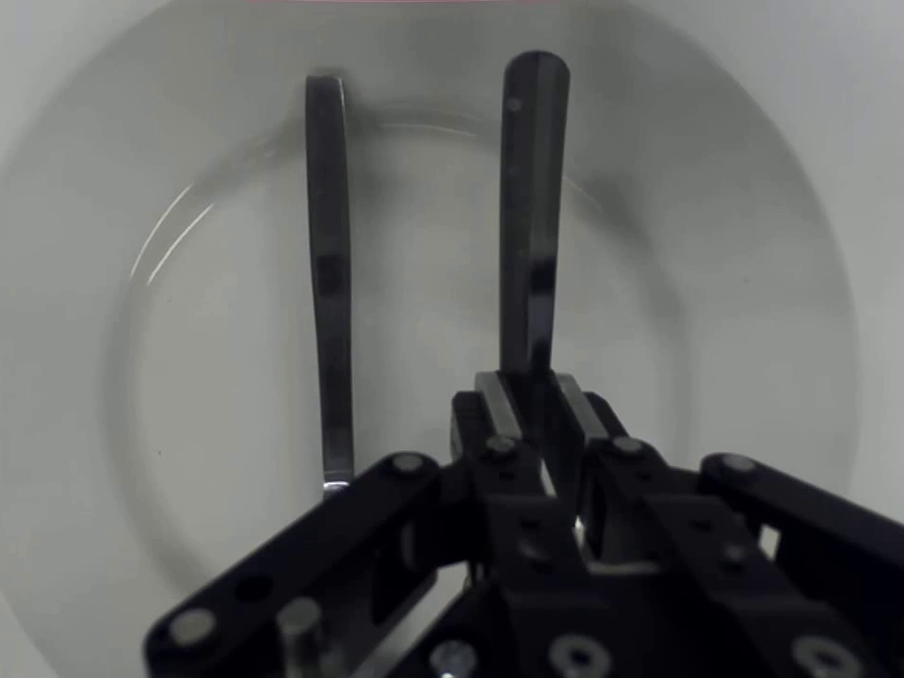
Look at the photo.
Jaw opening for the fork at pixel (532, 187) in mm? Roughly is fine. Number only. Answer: 15
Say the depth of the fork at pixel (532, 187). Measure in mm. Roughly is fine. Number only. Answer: 158
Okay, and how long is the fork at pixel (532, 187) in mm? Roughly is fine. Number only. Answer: 79
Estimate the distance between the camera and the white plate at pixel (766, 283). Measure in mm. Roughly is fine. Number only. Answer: 182
